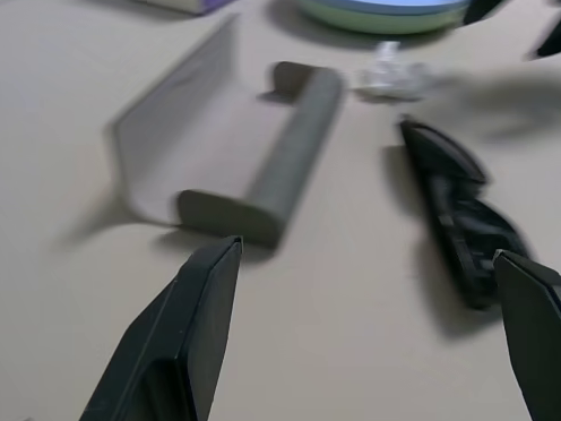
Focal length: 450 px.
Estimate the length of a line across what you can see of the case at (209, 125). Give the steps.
Actual size ≈ 9.7 cm
Edge pixels: (145, 95), (311, 172)
Apparent size = sqrt((311 - 145)^2 + (172 - 95)^2) = 183 px
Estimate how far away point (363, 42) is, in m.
0.431
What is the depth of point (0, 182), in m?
0.241
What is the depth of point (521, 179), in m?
0.290
